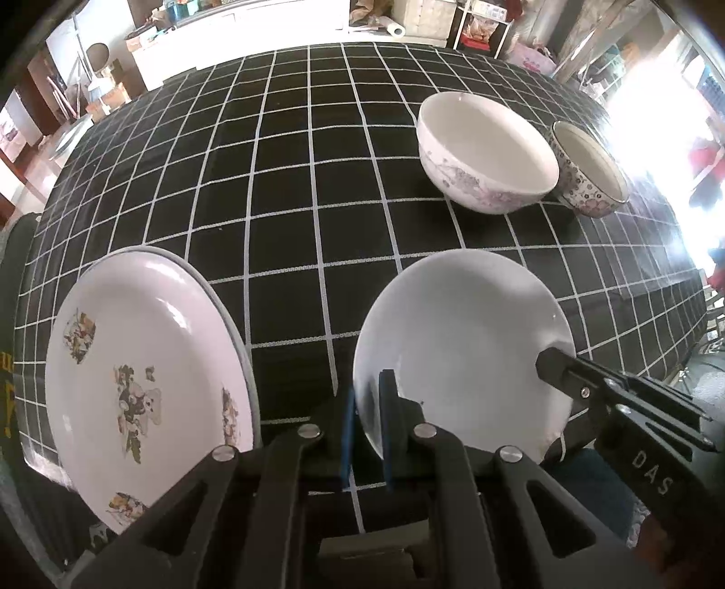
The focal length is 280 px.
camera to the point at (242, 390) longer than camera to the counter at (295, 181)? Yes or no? No
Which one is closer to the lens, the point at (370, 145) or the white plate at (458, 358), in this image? The white plate at (458, 358)
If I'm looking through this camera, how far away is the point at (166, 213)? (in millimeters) 181mm
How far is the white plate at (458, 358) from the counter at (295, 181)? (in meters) 0.172m
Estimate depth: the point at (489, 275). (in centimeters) 13.5cm
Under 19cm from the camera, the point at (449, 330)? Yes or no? Yes
